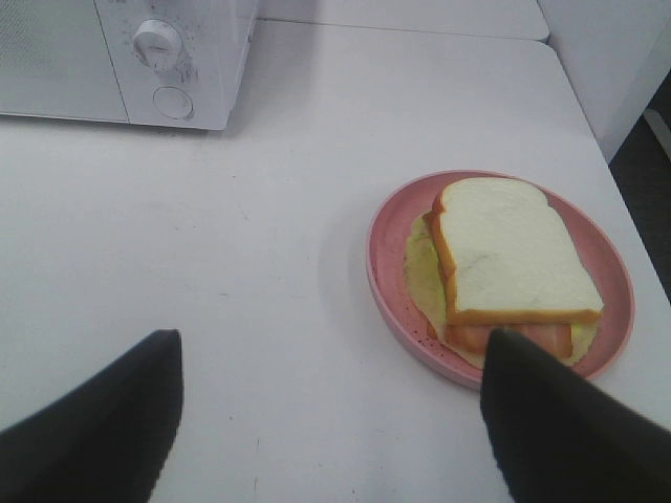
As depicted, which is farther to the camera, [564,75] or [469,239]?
[564,75]

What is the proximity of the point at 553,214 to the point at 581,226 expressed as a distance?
4.3 cm

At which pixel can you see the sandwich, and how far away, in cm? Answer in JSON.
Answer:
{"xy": [509, 253], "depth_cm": 39.5}

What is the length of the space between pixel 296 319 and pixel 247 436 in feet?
0.307

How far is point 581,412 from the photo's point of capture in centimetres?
8.3

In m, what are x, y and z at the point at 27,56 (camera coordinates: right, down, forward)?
(-0.267, -0.153, 0.459)

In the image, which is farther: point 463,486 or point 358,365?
point 358,365

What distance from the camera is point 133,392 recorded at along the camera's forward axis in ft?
0.300

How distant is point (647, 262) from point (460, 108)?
0.249 m

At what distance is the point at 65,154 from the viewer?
504 mm

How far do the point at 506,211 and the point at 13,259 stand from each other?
1.307 ft

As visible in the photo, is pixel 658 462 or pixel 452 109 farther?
pixel 452 109

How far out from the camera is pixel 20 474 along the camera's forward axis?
6.4 cm

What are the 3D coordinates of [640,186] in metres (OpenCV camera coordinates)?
(0.948, -0.142, 1.644)

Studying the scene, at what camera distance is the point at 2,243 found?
1.421 ft

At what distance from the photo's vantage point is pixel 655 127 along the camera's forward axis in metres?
1.826

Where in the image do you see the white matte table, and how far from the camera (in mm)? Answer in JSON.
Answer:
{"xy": [232, 263], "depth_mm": 437}

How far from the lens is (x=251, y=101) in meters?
0.578

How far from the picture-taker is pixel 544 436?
93mm
